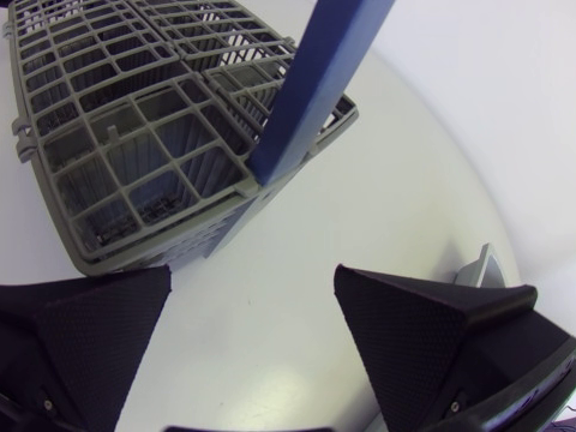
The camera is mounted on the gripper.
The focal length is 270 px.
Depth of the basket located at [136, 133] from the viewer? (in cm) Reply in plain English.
Looks like 8.1 centimetres.
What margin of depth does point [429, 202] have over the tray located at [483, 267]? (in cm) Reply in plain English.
8.8 centimetres.
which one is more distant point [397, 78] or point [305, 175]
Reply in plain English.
Point [397, 78] is the farther one.
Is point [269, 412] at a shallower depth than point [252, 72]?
no
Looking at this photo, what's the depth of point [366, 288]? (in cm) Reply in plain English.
It's roughly 9.1 centimetres from the lens.
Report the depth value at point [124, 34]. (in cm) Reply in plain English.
Around 9.6 centimetres.
